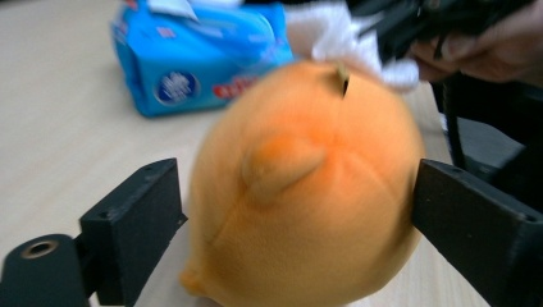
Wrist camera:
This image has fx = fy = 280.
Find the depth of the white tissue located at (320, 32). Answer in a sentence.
The range from the camera to the white tissue located at (320, 32) is 13.0 centimetres.

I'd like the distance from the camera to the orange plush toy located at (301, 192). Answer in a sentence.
The distance between the lens and the orange plush toy located at (301, 192) is 7.7 centimetres.

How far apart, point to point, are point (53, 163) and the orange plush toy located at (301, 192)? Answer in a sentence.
A straight line from point (53, 163) to the orange plush toy located at (301, 192) would be 20.9 centimetres long.

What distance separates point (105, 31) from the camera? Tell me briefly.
The range from the camera to point (105, 31) is 36.6 centimetres.

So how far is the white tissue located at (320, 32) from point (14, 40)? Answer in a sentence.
The estimated distance from point (14, 40) to the white tissue located at (320, 32) is 37.9 centimetres.

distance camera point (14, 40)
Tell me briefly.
The camera is separated from point (14, 40) by 32.0 centimetres.

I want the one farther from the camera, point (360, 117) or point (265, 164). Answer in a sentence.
Looking at point (360, 117) and point (265, 164), the one further back is point (360, 117).

